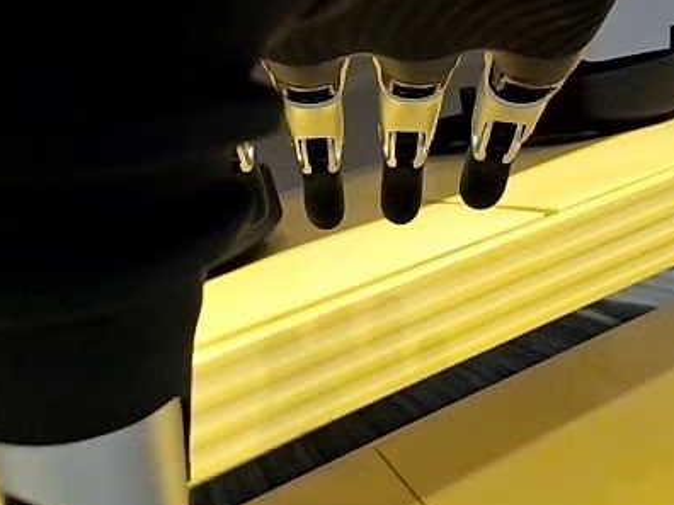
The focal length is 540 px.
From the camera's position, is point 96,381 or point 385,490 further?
point 385,490

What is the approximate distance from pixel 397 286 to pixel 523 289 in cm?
5.8

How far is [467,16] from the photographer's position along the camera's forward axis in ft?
0.276

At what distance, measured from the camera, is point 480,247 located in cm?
21.1

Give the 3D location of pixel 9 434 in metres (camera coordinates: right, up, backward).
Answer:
(-0.038, -0.021, -0.063)

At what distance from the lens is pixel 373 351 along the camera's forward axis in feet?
0.657

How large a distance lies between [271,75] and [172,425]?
0.095 metres

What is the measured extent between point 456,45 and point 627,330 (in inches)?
34.28

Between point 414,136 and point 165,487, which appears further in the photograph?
point 414,136

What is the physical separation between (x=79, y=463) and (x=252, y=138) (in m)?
0.044

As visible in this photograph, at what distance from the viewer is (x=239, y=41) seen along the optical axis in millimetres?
58

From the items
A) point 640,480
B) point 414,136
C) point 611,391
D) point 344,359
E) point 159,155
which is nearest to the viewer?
point 159,155

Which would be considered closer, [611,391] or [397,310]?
[397,310]

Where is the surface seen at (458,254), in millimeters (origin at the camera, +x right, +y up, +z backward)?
(48, -1, -209)

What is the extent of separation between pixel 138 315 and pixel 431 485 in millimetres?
610

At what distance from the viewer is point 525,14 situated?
8.4cm

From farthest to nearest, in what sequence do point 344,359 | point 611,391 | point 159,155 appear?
point 611,391 → point 344,359 → point 159,155

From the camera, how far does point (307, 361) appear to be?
0.631 ft

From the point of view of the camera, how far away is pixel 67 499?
2.61 inches

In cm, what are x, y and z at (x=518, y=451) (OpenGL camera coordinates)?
(21.8, -23.9, -61.1)

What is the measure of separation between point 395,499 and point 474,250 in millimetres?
466

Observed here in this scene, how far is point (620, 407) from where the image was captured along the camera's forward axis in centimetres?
64.4

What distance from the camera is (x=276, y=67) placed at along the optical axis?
128 mm
